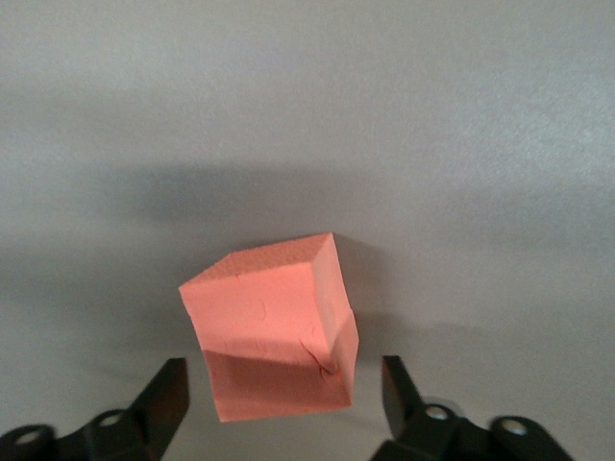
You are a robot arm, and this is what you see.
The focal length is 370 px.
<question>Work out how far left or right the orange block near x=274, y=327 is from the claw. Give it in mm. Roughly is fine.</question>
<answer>3 millimetres left.</answer>
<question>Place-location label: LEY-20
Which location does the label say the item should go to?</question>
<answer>LEY-20</answer>
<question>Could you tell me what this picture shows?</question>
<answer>A coral-coloured block with a small tear in it rests on a plain grey surface, with two black gripper fingers at the bottom of the view.</answer>
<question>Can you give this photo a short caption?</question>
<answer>Gripper reaching for a coral block</answer>
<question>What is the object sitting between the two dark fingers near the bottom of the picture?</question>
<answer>A salmon-orange foam-like block</answer>
